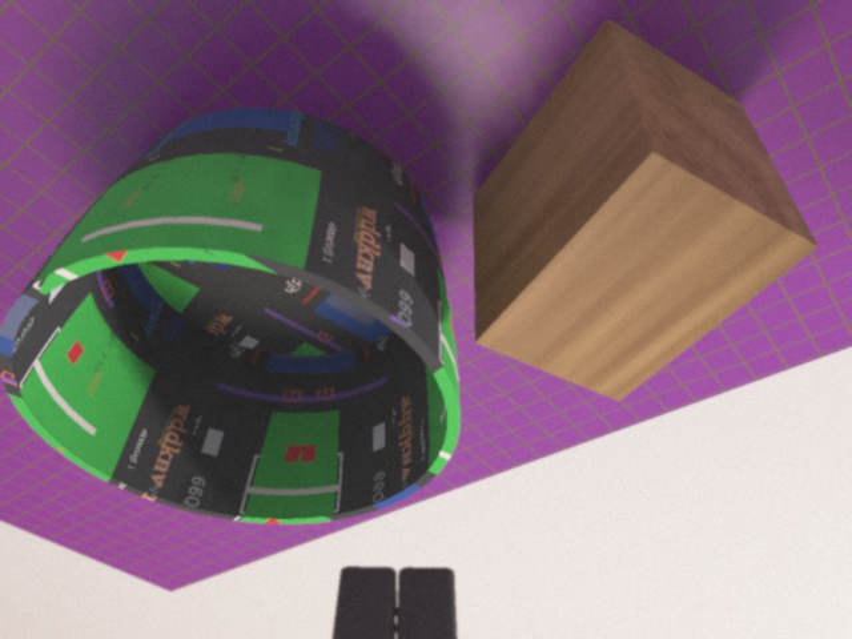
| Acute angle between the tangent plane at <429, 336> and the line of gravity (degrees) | 2 |
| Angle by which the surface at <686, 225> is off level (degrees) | 0 |
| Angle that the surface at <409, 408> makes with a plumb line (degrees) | 6 |
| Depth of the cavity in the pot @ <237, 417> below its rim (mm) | 60 |
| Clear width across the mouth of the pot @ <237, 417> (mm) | 105 |
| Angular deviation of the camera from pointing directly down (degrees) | 46 |
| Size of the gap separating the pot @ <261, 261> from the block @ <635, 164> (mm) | 7 |
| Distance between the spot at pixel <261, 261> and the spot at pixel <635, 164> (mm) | 73 |
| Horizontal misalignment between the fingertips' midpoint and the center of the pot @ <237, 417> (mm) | 54 |
